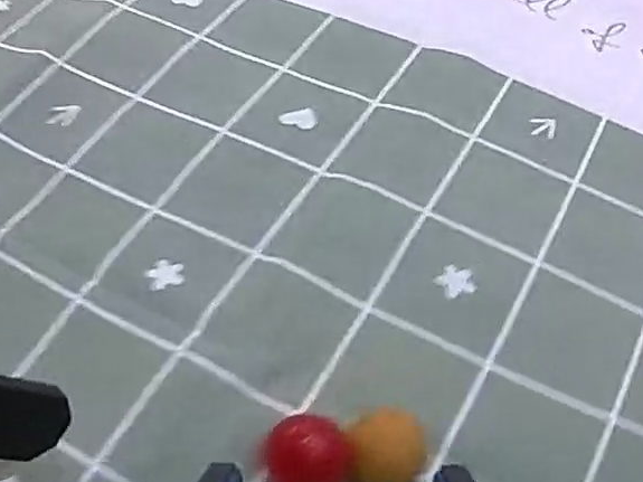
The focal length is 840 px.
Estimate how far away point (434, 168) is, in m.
0.342
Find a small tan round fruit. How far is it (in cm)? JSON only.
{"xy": [386, 437], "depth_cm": 25.1}
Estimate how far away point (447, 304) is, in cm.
30.2
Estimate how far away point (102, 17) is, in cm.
39.9
